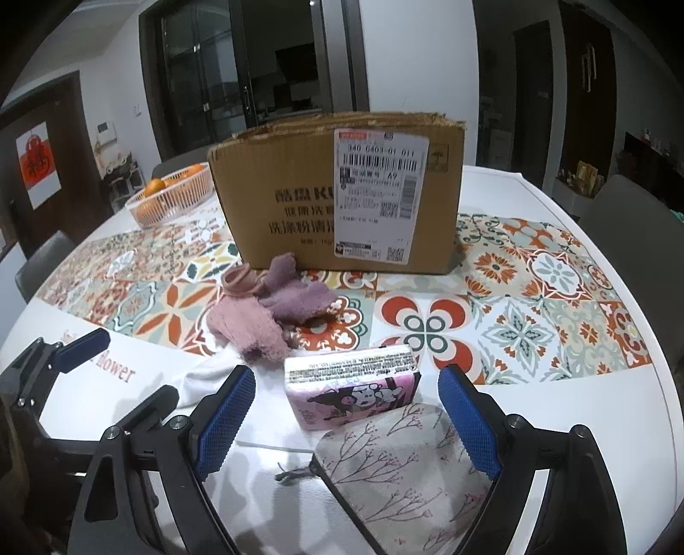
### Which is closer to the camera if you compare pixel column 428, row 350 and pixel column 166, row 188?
pixel column 428, row 350

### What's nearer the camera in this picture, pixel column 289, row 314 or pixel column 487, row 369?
pixel column 487, row 369

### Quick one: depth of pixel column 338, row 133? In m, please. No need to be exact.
0.18

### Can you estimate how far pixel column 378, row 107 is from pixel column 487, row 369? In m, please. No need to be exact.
1.41

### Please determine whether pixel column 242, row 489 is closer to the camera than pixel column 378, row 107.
Yep.

